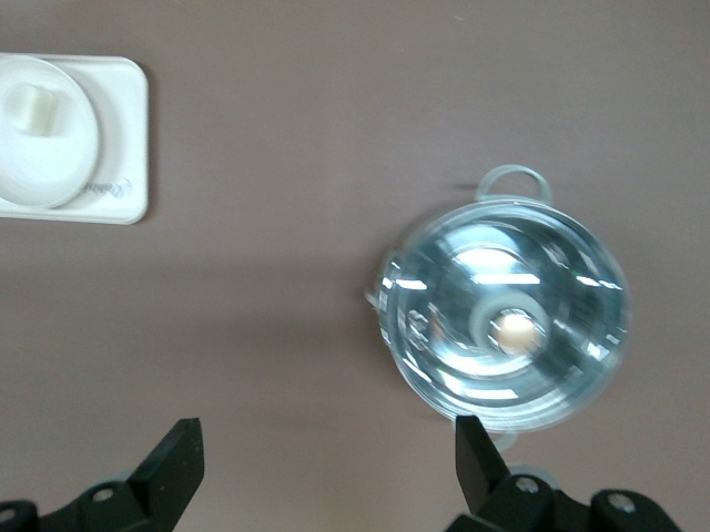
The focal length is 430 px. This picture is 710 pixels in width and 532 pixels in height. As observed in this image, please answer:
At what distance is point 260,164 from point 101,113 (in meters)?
0.232

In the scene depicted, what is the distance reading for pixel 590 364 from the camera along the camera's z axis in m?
0.453

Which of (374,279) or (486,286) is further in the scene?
(374,279)

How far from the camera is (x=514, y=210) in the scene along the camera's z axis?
1.424 ft

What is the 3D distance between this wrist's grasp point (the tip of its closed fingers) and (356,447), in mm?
492

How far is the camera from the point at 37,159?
599 millimetres

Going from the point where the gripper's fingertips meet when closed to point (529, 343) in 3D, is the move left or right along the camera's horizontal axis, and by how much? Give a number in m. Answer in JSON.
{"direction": "right", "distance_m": 0.166}

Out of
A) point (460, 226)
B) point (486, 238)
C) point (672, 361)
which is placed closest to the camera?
point (460, 226)

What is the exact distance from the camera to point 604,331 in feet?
1.479

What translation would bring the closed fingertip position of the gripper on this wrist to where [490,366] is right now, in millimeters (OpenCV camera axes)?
(172, 60, 355)

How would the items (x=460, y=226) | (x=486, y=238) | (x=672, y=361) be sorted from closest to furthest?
(x=460, y=226), (x=486, y=238), (x=672, y=361)

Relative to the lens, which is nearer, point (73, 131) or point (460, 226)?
point (460, 226)

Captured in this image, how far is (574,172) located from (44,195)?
72.3 centimetres

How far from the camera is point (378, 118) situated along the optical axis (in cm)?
55.5

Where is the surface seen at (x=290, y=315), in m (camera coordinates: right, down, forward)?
(-0.094, 0.066, 0.599)

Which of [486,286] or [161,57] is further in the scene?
[161,57]

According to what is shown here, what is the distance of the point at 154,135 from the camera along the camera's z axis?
58.5cm

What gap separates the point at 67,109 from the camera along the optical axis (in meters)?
0.587

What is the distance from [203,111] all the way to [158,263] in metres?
0.220

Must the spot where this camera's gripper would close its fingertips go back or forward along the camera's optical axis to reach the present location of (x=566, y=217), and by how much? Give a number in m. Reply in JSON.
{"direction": "forward", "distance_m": 0.265}

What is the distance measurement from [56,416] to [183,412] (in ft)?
0.675

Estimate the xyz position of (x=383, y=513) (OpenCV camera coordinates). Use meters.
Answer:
(0.037, 0.360, 0.623)

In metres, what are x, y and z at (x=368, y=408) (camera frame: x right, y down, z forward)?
(0.016, 0.199, 0.605)

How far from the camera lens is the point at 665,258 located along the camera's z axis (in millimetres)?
545

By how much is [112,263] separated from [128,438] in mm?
267

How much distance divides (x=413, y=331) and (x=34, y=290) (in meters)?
0.563

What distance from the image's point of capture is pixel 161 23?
22.23 inches
